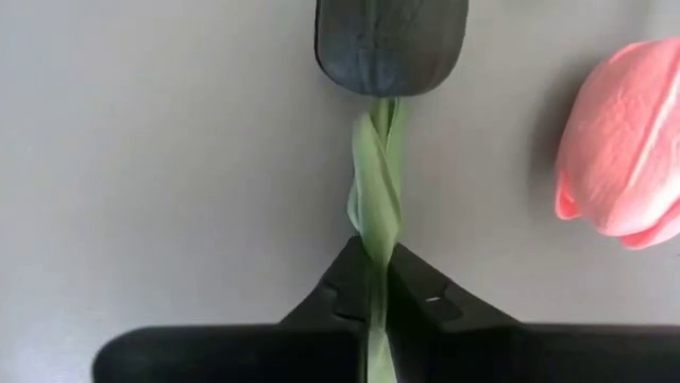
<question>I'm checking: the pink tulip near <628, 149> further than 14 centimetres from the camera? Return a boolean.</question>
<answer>False</answer>
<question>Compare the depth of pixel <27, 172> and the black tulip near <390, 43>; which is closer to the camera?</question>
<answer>Of pixel <27, 172> and the black tulip near <390, 43>, nearest the camera position is the black tulip near <390, 43>.</answer>
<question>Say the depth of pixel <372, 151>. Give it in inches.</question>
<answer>Seen from the camera, pixel <372, 151> lies at a depth of 3.8 inches.</answer>
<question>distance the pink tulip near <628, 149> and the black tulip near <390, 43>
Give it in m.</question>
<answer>Going straight from the pink tulip near <628, 149> to the black tulip near <390, 43> covers 0.058 metres.</answer>
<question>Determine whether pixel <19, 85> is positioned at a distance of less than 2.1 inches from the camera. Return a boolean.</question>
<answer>False</answer>
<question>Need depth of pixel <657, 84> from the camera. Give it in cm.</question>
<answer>Measured from the camera, pixel <657, 84> is 7.3 centimetres away.</answer>
